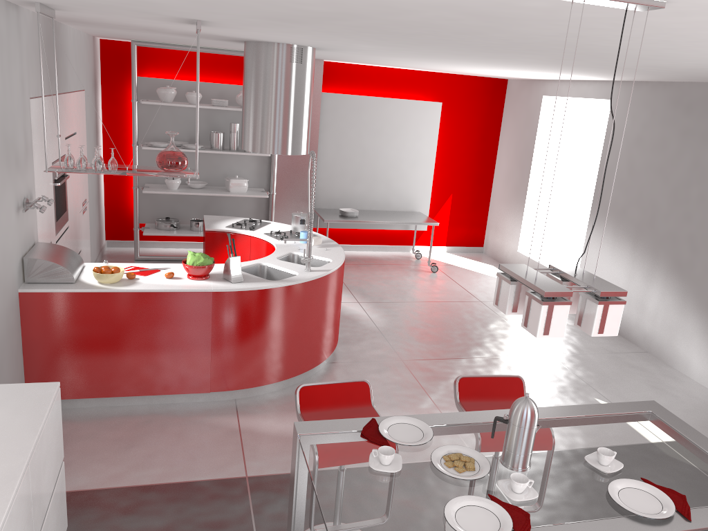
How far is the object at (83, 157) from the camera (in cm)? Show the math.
Edges: (82, 145), (82, 170)
Actual span ~ 16.1 cm
Span in pixels = 170 - 145 = 25 px
Focal length ~ 610 px
Depth = focal length * actual span / span in pixels = 610 * 16.1 / 25 = 392.8 cm
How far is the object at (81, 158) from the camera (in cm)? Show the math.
Edges: (83, 146), (77, 170)
Actual span ~ 15.9 cm
Span in pixels = sqrt((83 - 77)**2 + (170 - 146)**2) = 25 px
Depth = focal length * actual span / span in pixels = 610 * 15.9 / 25 = 388.0 cm
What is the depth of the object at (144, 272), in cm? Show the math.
Edges: (126, 275), (163, 268)
Actual span ~ 26.8 cm
Span in pixels = sqrt((163 - 126)**2 + (275 - 268)**2) = 38 px
Depth = focal length * actual span / span in pixels = 610 * 26.8 / 38 = 430.2 cm
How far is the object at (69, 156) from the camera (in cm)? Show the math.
Edges: (69, 144), (69, 168)
Actual span ~ 15.8 cm
Span in pixels = 168 - 144 = 24 px
Depth = focal length * actual span / span in pixels = 610 * 15.8 / 24 = 401.6 cm
